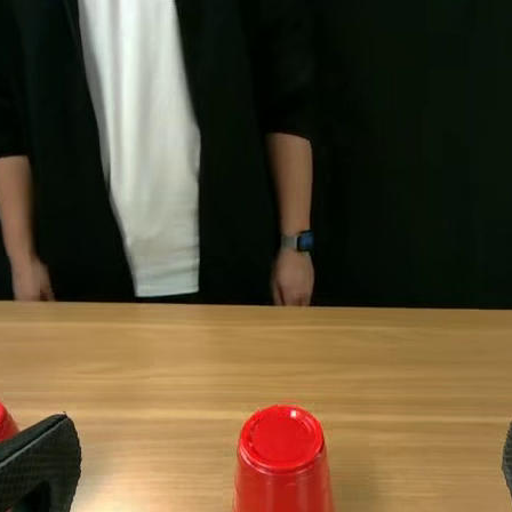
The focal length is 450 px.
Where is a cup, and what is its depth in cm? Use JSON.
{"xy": [281, 503], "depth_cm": 30.8}
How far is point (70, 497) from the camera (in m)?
0.093
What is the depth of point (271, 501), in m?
0.309
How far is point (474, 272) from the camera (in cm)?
94.5
